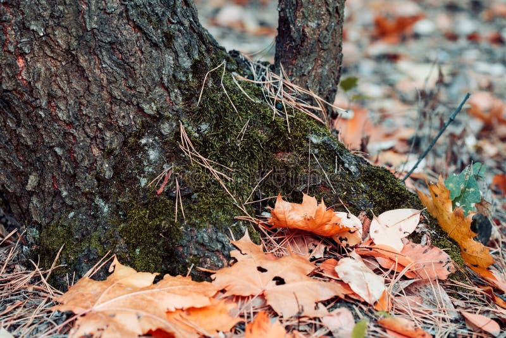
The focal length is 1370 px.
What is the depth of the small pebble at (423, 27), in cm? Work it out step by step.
Edge pixels: (413, 27), (436, 27)
Physical size ≈ 5.4 cm
Size in the image = 436 - 413 = 23 px
Distance from the camera = focal length · physical size / size in the image = 1370 · 5.4 / 23 = 321.7 cm
